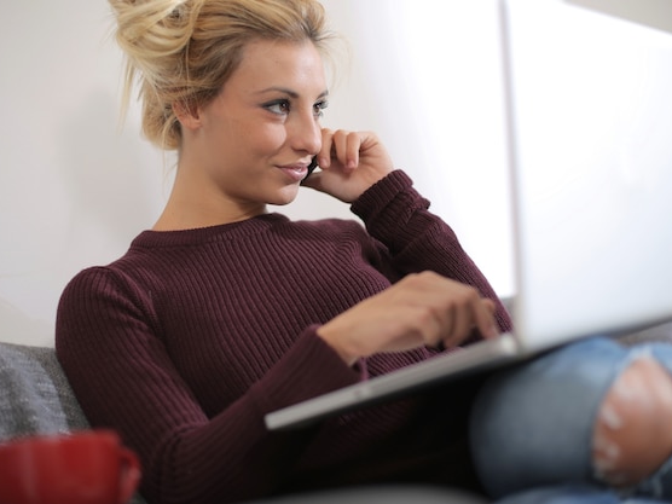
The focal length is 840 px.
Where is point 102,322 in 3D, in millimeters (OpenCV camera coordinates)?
(-322, 97, 1152)

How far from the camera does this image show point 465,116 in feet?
6.66

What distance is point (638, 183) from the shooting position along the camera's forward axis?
0.87 metres

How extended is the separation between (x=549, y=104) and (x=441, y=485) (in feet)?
1.75

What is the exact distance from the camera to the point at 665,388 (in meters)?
0.81

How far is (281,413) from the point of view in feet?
2.87

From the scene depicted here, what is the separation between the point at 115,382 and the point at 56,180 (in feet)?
1.89

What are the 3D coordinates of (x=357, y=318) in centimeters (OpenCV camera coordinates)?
(2, 7, 93)

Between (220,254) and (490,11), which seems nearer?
(220,254)

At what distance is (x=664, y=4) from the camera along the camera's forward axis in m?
2.01

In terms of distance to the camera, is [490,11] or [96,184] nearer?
[96,184]

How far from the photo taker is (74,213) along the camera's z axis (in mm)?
1558

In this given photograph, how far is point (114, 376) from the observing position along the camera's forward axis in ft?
3.63

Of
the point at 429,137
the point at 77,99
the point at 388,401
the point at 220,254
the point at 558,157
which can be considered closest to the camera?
the point at 558,157

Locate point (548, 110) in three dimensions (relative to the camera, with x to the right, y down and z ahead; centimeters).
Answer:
(19, -13, 77)

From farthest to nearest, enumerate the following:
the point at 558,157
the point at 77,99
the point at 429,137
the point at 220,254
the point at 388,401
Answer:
1. the point at 429,137
2. the point at 77,99
3. the point at 220,254
4. the point at 388,401
5. the point at 558,157

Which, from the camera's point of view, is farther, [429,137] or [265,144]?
[429,137]

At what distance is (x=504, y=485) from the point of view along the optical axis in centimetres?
86

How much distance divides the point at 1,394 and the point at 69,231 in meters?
0.49

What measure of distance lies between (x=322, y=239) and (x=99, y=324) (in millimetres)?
424

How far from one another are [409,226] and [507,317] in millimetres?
245

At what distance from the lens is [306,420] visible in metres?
0.87

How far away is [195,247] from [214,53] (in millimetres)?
309
